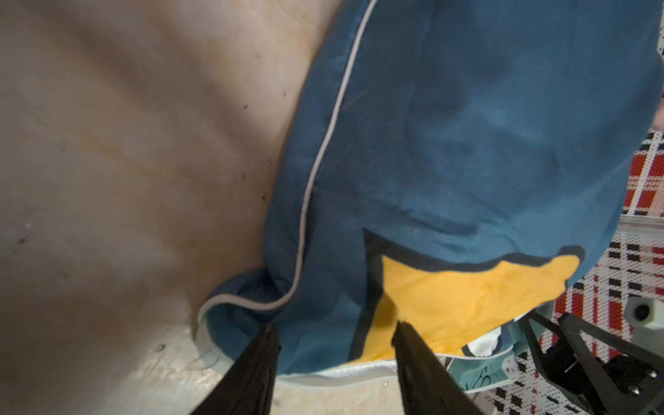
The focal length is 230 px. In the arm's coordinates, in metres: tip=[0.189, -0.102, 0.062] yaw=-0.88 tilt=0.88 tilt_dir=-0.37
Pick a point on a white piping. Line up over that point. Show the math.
White piping: pixel (224, 298)
Going straight down, the gripper lands at: (315, 325)
Gap right in the image ≈ -0.026 m
Gap up in the image ≈ 0.010 m
Image right, in the arm's axes = (cos(yaw), sin(yaw)) = (cos(-0.88), sin(-0.88)) = (0.637, -0.771)
Image up, in the arm's axes = (-sin(yaw), cos(yaw)) = (0.771, 0.637)
Move = gap right * image right + gap up * image up = -0.026 * (0.637, -0.771) + 0.010 * (0.771, 0.637) = (-0.009, 0.026) m
New position = tip + move = (0.189, -0.102) + (-0.009, 0.026) = (0.180, -0.076) m
Distance to move = sqrt((-0.009)^2 + 0.026^2) = 0.028 m
Lined up before moving (within 0.02 m)? 0.028 >= 0.02, so no
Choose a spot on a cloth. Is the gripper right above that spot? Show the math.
Cloth: pixel (499, 105)
Going straight down, the gripper lands at: (315, 325)
Gap right in the image ≈ 0.040 m
Gap up in the image ≈ 0.085 m
Image right, in the arm's axes = (cos(yaw), sin(yaw)) = (cos(-0.88), sin(-0.88)) = (0.637, -0.771)
Image up, in the arm's axes = (-sin(yaw), cos(yaw)) = (0.771, 0.637)
Move = gap right * image right + gap up * image up = 0.040 * (0.637, -0.771) + 0.085 * (0.771, 0.637) = (0.091, 0.023) m
New position = tip + move = (0.189, -0.102) + (0.091, 0.023) = (0.280, -0.079) m
Distance to move = sqrt(0.091^2 + 0.023^2) = 0.094 m
Lined up (within 0.02 m)? 0.094 >= 0.02, so no
